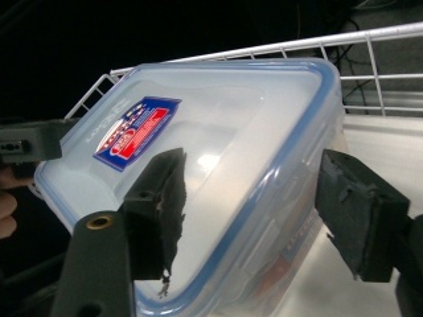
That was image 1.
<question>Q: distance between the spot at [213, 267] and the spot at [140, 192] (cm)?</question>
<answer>Around 5.2 cm, point to point.</answer>
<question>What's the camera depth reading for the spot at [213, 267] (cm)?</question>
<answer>Approximately 11.4 cm.</answer>
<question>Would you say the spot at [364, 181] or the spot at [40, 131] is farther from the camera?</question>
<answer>the spot at [40, 131]</answer>
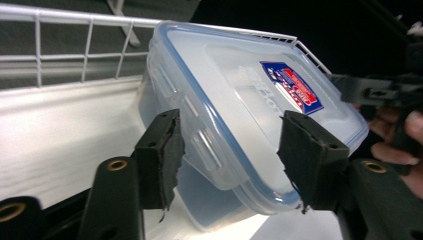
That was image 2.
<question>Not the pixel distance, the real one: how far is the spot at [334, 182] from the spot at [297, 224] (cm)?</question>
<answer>Best guess: 44.1 cm.</answer>
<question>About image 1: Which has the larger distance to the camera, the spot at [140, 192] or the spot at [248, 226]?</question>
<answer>The spot at [248, 226] is further.</answer>
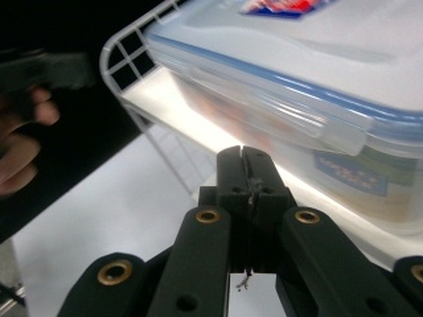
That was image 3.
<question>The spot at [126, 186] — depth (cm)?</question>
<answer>51.3 cm.</answer>
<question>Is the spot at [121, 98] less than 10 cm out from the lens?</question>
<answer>no</answer>
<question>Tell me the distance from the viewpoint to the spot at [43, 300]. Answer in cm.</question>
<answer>Depth: 41.0 cm.</answer>
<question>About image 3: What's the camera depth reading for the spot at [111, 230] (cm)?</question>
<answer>About 45.4 cm.</answer>
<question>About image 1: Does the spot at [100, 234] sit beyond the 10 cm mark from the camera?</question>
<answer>no</answer>
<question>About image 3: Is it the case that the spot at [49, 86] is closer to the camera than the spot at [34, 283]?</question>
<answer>yes</answer>
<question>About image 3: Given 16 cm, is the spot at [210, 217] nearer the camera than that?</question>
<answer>yes</answer>
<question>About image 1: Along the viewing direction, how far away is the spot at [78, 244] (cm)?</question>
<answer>Estimated at 6.6 cm.</answer>
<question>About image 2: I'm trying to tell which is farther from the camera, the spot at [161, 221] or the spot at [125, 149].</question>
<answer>I'd go with the spot at [125, 149].</answer>
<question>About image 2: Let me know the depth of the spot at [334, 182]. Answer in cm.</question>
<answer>The spot at [334, 182] sits about 7.7 cm away.</answer>
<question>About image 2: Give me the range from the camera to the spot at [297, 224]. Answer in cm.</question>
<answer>Its depth is about 44.9 cm.</answer>
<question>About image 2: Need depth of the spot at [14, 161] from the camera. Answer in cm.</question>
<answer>It's about 26.2 cm away.</answer>
